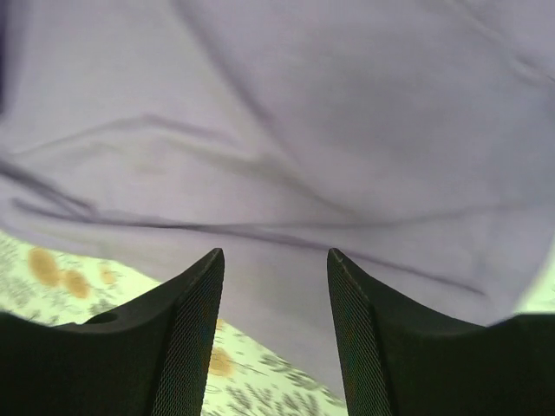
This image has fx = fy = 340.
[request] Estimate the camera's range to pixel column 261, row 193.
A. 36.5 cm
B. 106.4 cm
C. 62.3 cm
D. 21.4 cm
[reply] D. 21.4 cm
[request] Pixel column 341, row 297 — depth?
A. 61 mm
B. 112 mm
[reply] B. 112 mm
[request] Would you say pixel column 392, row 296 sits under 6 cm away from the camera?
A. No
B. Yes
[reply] A. No
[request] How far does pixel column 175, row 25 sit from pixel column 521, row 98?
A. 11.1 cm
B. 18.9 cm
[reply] B. 18.9 cm
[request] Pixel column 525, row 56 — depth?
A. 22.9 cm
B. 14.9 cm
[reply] B. 14.9 cm
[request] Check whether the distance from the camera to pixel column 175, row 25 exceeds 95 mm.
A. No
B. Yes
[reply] B. Yes
